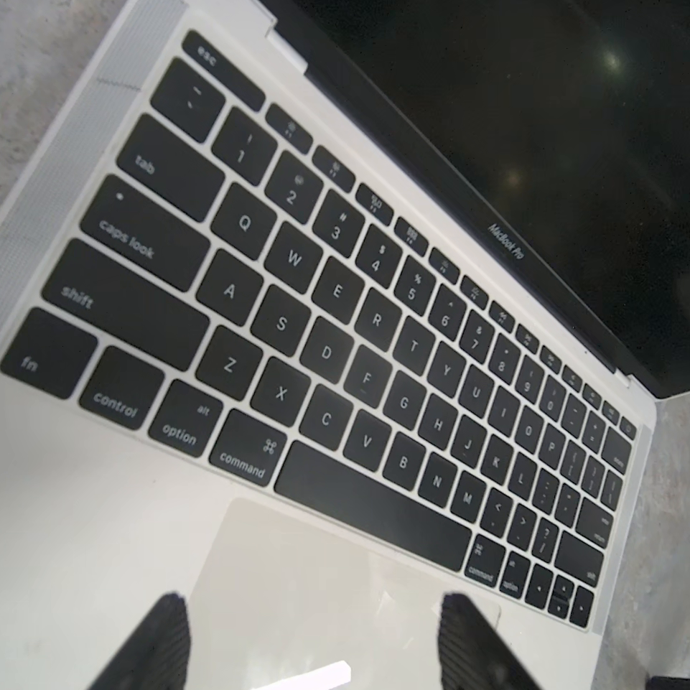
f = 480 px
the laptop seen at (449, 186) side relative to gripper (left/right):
Right.
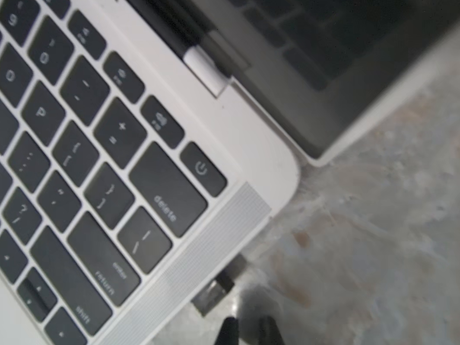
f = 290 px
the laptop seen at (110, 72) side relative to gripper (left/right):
Left.
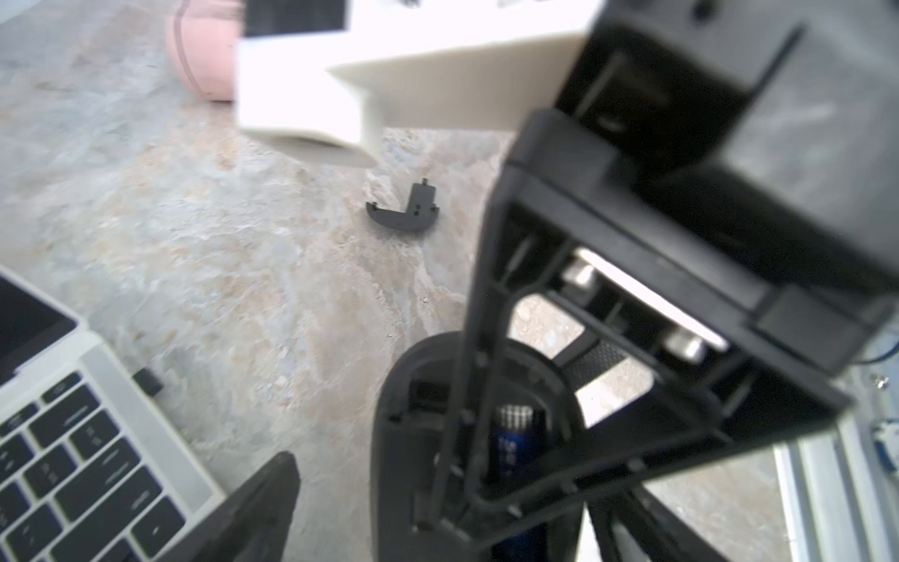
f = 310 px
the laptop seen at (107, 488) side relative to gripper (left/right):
Left.
